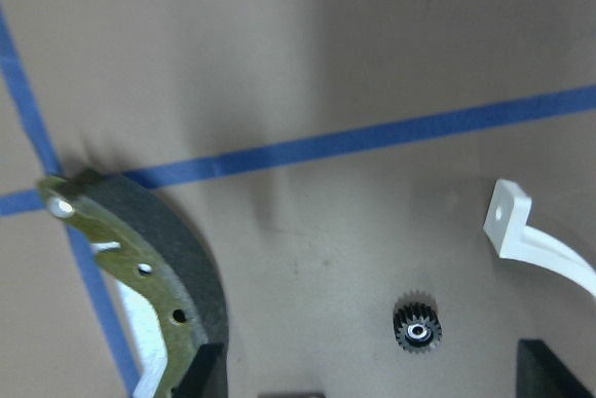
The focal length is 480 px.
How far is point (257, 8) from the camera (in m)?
0.19
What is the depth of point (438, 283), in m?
0.22
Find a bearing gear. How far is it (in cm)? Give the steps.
Pixel: (416, 325)
Edge pixels: (417, 302), (417, 352)
Span in pixels = 352 - 302 = 50 px
Actual span ≈ 2.3 cm
Depth = focal length · actual span / span in pixels = 480 · 2.3 / 50 = 22.1 cm
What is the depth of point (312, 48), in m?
0.19
